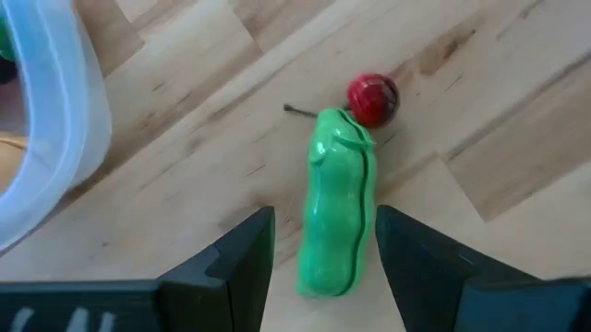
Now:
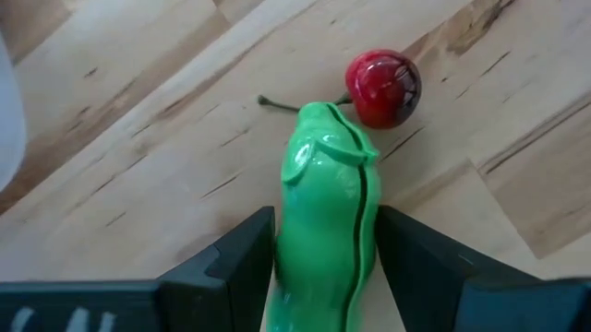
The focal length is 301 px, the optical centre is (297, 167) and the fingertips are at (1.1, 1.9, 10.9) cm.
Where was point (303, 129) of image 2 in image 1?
[322, 127]
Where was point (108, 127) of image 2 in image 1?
[170, 127]
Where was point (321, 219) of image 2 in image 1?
[337, 188]
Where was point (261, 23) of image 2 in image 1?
[287, 52]
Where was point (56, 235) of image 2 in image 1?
[127, 209]
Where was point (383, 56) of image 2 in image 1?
[373, 79]
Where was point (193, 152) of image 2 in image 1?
[234, 146]
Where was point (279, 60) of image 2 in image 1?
[299, 78]
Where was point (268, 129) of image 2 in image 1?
[291, 128]
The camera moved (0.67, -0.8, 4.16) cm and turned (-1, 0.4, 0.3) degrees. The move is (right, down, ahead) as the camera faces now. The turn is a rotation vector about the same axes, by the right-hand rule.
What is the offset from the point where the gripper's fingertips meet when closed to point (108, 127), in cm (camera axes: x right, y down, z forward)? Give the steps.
Match in image 1: (170, 127)
Lens distortion: small
Without the rotation = (170, 127) rotated by (1, -0.4, -0.3) degrees = (167, 122)
Disparity in x = 167 - 108 = 59 px
Pixels from centre = 167 - 297 = -130 px
Depth = (focal length × move right - pixels from centre × move ahead) / disparity = (301 × 0.67 - (-130) × 4.16) / 59 = (201.67 - (-540.8)) / 59 = 742.47 / 59 = 12.6 cm
Right of the camera = (x - centre x) × depth / focal length = (108 - 297) × 12.6 / 301 = -7.9 cm
Down from the camera = (y - centre y) × depth / focal length = (127 - 167) × 12.6 / 301 = -1.7 cm
From the fingertips = (right, down, depth) - fingertips = (-7.9, -1.7, 12.6) - (1.1, 1.9, 10.9) = (-9.0, -3.6, 1.7) cm
If I closed now, would that point be between the fingertips? no
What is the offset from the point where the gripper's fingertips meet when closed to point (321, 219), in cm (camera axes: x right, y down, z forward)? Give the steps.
Match in image 1: (337, 188)
Lens distortion: small
Without the rotation = (337, 188) rotated by (1, -0.4, -0.3) degrees = (335, 183)
Disparity in y = 183 - 219 = -36 px
Pixels from centre = 183 - 167 = 16 px
Depth = (focal length × move down - pixels from centre × move ahead) / disparity = (301 × (-0.8) - 16 × 4.16) / (-36) = (-240.8 - 66.56) / (-36) = -307.36 / (-36) = 8.5 cm
Right of the camera = (x - centre x) × depth / focal length = (321 - 297) × 8.5 / 301 = 0.7 cm
Down from the camera = (y - centre y) × depth / focal length = (219 - 167) × 8.5 / 301 = 1.5 cm
From the fingertips = (right, down, depth) - fingertips = (0.7, 1.5, 8.5) - (1.1, 1.9, 10.9) = (-0.4, -0.4, -2.4) cm
If I closed now, would that point be between the fingertips? maybe
